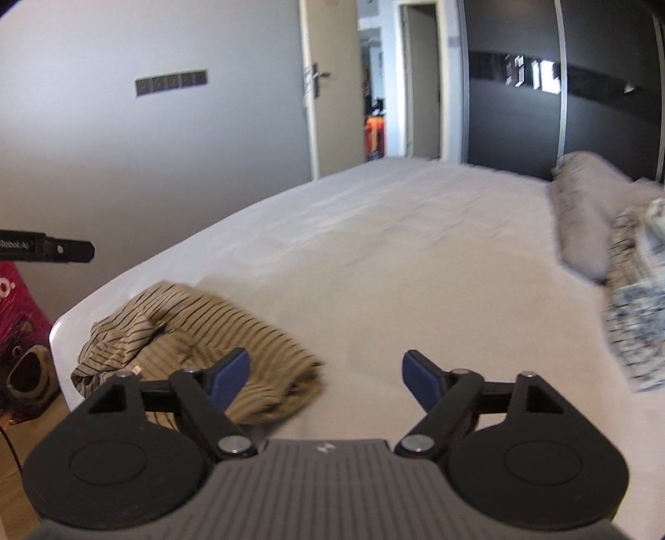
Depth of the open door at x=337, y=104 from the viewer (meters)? 2.126 meters.
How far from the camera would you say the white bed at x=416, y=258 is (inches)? 24.6 inches.
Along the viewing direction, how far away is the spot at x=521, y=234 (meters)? 0.708 meters.
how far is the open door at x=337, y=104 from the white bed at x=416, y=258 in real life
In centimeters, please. 199.0 centimeters.
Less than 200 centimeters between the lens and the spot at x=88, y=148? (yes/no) Yes.
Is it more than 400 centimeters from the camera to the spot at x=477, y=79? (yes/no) No.
